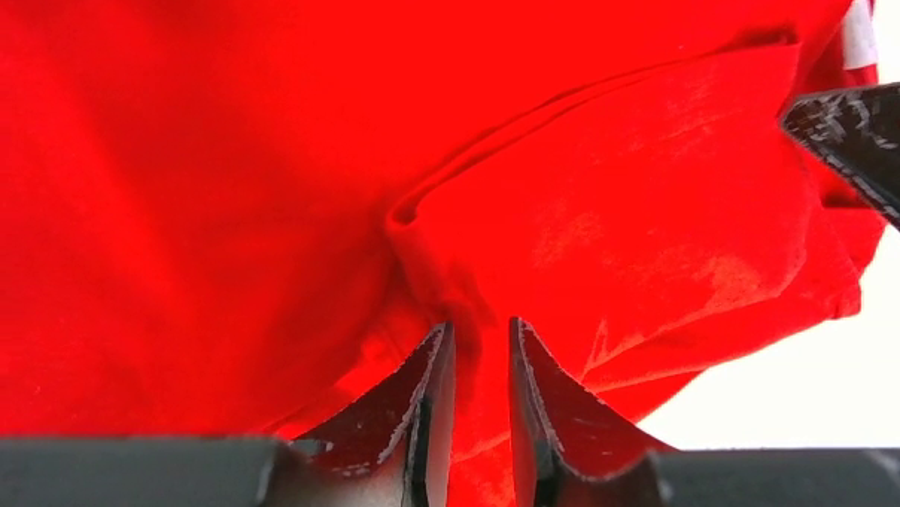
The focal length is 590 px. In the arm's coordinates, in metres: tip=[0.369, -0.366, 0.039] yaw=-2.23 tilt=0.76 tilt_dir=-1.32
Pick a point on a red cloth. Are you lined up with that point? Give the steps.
Red cloth: pixel (286, 149)
Spot straight below the gripper: (465, 327)
Error right in the picture ≈ -0.040 m
Error up in the picture ≈ 0.048 m
Picture right, in the arm's axes = (cos(yaw), sin(yaw)) = (cos(-2.23), sin(-2.23)) = (-0.612, -0.790)
Picture up, in the arm's axes = (-sin(yaw), cos(yaw)) = (0.790, -0.612)
Move = error right · picture right + error up · picture up = -0.040 · (-0.612, -0.790) + 0.048 · (0.790, -0.612) = (0.062, 0.002) m
New position = tip + move = (0.369, -0.366) + (0.062, 0.002) = (0.431, -0.364) m
Length of the move = √(0.062² + 0.002²) = 0.062 m
Lined up (within 0.02 m)? 0.062 ≥ 0.02, so no
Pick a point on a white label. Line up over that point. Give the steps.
White label: pixel (859, 23)
Spot straight below the gripper: (465, 327)
Error right in the picture ≈ 0.160 m
Error up in the picture ≈ 0.081 m
Picture right, in the arm's axes = (cos(yaw), sin(yaw)) = (cos(-2.23), sin(-2.23)) = (-0.612, -0.790)
Picture up, in the arm's axes = (-sin(yaw), cos(yaw)) = (0.790, -0.612)
Move = error right · picture right + error up · picture up = 0.160 · (-0.612, -0.790) + 0.081 · (0.790, -0.612) = (-0.034, -0.176) m
New position = tip + move = (0.369, -0.366) + (-0.034, -0.176) = (0.335, -0.542) m
Length of the move = √((-0.034)² + (-0.176)²) = 0.179 m
Already lined up (within 0.02 m)? 0.179 ≥ 0.02, so no
